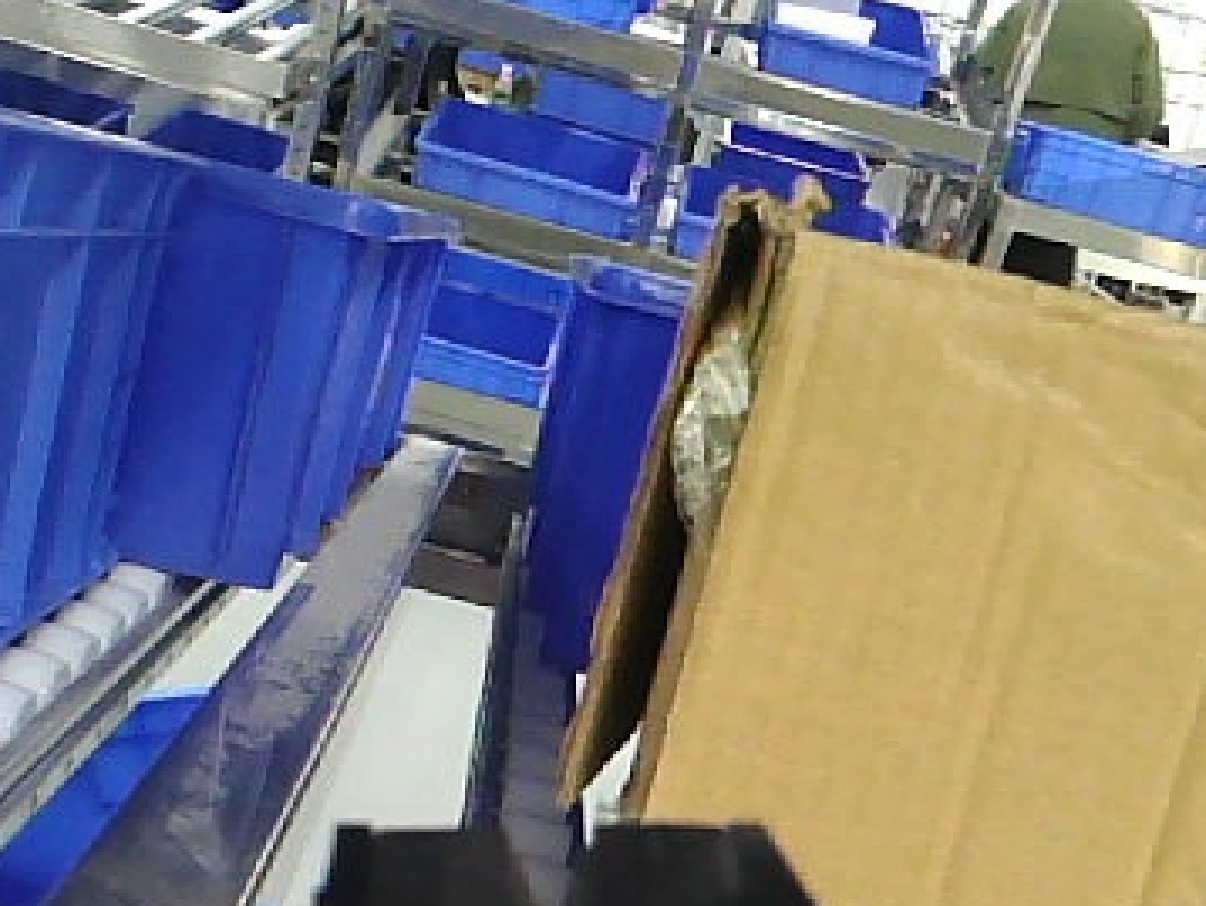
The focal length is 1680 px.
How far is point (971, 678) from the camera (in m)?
0.353
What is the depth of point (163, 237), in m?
0.596
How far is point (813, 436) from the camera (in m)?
0.352
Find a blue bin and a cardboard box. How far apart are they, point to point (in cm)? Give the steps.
Blue bin: at (628, 311), depth ≈ 65.2 cm
Cardboard box: at (1160, 668), depth ≈ 34.8 cm
Offset in the image plane ≈ 14.4 cm
Depth offset = 65.2 − 34.8 = 30.4 cm
Straight-line distance = √(offset in the image plane² + depth offset²) = √(14.4² + 30.4²) = 33.6 cm
